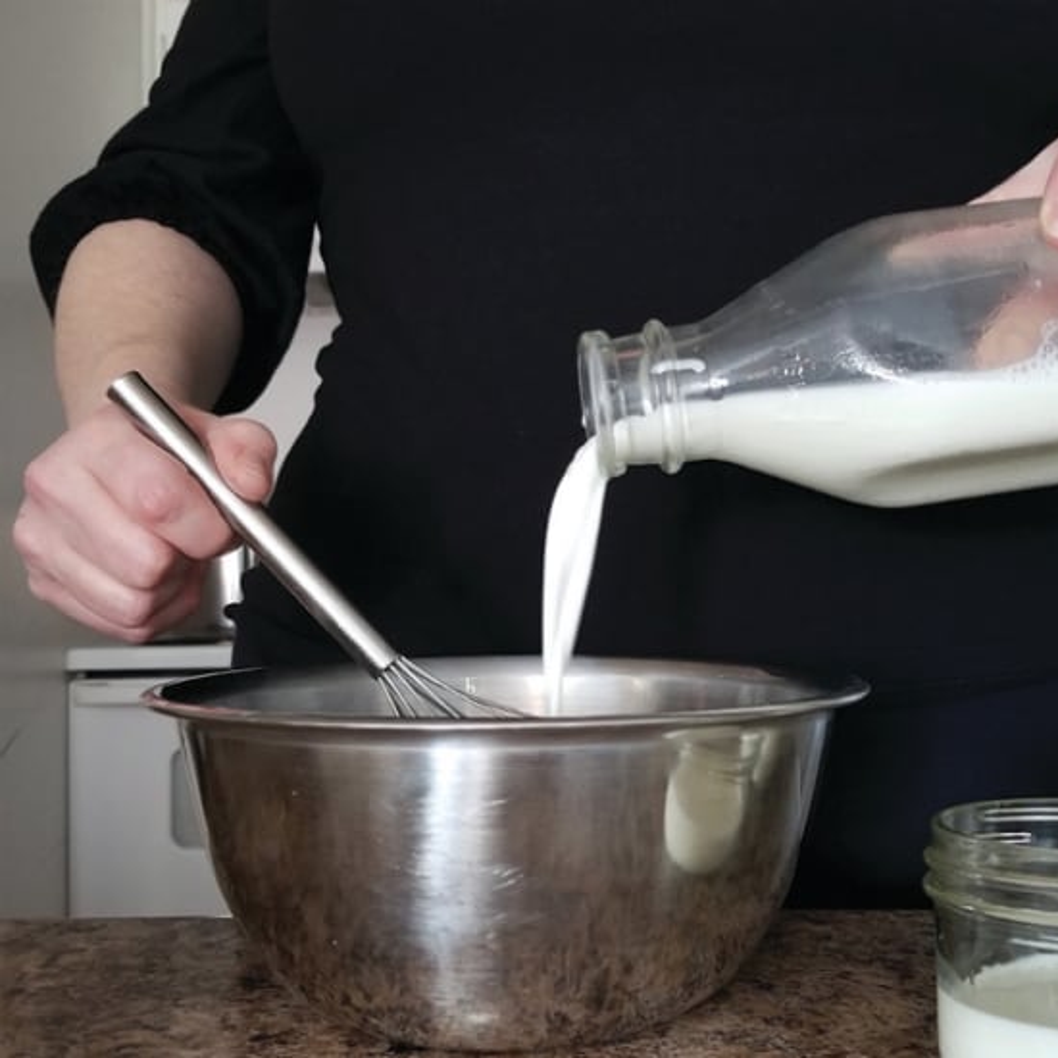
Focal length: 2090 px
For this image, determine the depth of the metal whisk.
70.1 cm

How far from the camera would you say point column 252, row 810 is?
60.1 cm

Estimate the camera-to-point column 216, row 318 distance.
91.1 cm

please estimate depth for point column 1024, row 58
84.1 cm

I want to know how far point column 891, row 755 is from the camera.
82.2 cm

